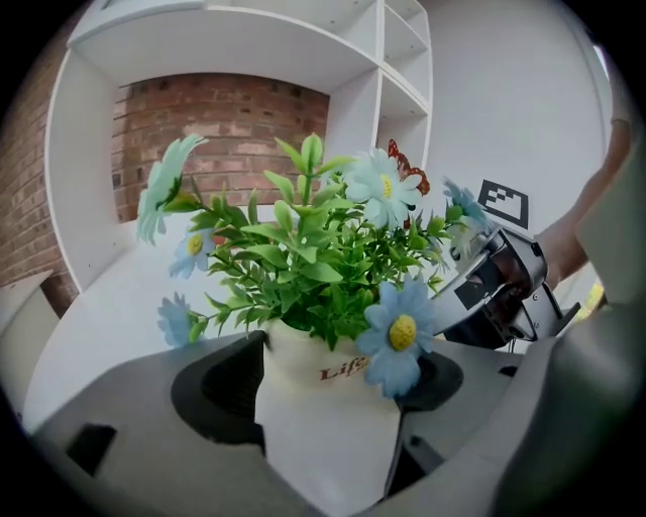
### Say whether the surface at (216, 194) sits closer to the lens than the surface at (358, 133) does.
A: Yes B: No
B

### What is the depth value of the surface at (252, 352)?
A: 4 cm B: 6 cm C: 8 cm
C

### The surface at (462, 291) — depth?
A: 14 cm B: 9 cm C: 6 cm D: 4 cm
B

